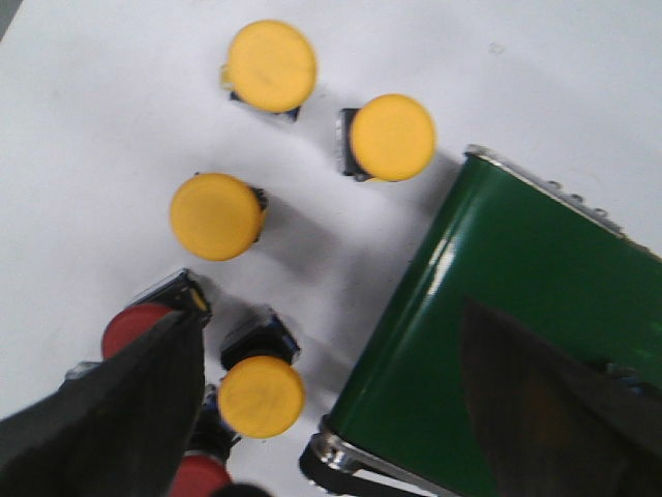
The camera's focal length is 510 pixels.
[request] need width of the yellow button at x=391, y=132
[reply] The breadth of the yellow button at x=391, y=132 is about 1.5in.
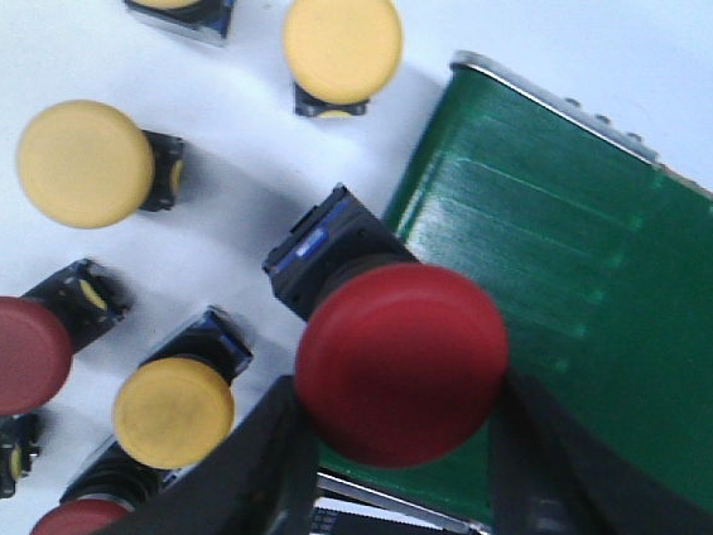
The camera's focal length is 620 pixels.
[request] need width of the red button at x=403, y=360
[reply] The breadth of the red button at x=403, y=360 is about 1.5in.
